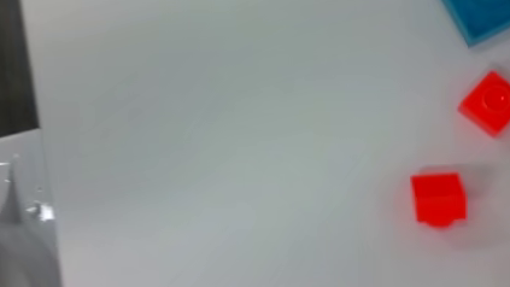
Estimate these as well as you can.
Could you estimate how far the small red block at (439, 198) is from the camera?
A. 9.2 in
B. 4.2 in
A. 9.2 in
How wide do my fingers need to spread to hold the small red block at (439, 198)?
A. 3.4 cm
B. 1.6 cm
B. 1.6 cm
